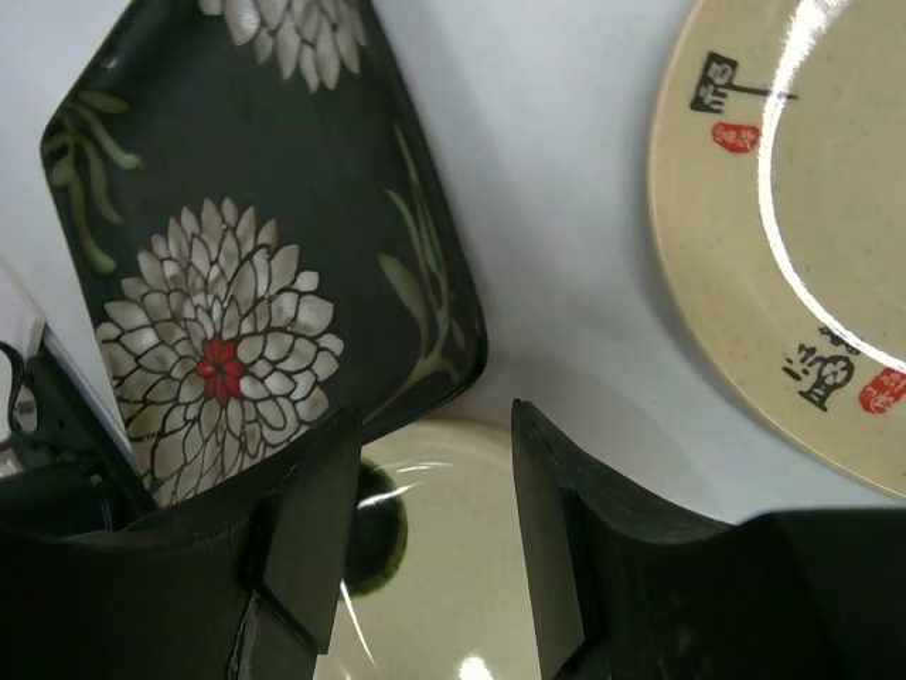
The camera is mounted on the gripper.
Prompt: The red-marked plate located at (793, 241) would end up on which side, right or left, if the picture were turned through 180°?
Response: left

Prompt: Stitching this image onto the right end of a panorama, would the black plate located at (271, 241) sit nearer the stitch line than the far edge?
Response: yes

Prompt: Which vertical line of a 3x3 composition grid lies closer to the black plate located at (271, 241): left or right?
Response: left

